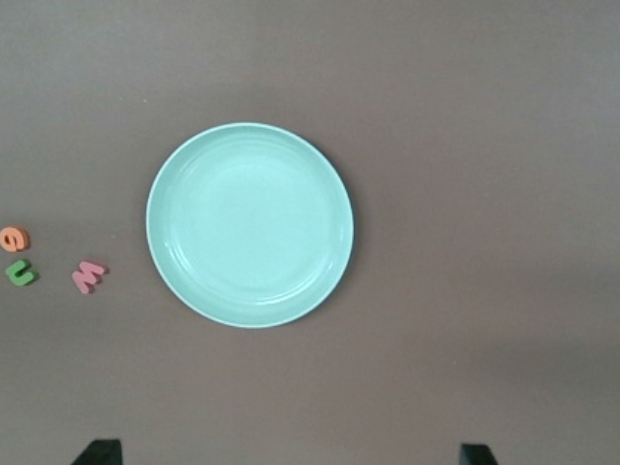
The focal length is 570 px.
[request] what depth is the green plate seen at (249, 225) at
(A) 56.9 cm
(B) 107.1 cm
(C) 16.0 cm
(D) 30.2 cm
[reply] A
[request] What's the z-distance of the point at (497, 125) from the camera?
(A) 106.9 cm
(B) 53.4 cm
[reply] B
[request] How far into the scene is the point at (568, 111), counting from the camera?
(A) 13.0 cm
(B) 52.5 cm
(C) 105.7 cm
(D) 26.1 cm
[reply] B
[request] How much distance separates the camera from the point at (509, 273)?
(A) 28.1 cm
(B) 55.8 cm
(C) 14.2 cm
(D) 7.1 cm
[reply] B
